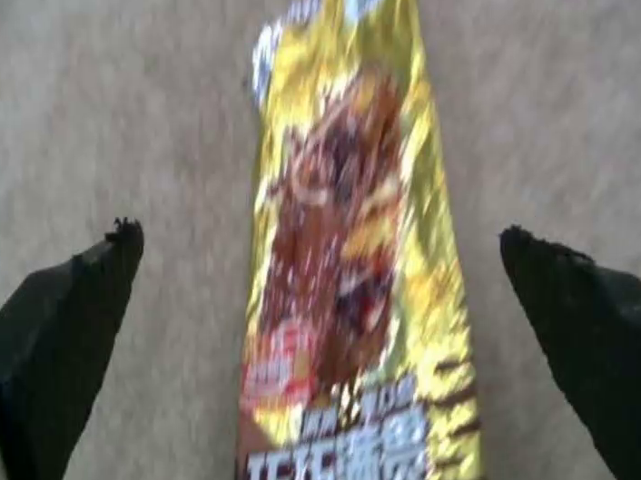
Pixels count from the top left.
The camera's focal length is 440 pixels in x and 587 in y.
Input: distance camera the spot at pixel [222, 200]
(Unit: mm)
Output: approx. 175 millimeters
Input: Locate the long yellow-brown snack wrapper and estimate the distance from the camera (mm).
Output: [351, 274], 145 millimeters
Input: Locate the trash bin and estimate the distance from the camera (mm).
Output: No trash bin in view, so I can't say.
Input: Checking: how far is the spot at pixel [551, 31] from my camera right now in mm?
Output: approx. 174 millimeters
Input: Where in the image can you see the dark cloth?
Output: There isn't a dark cloth in this view.
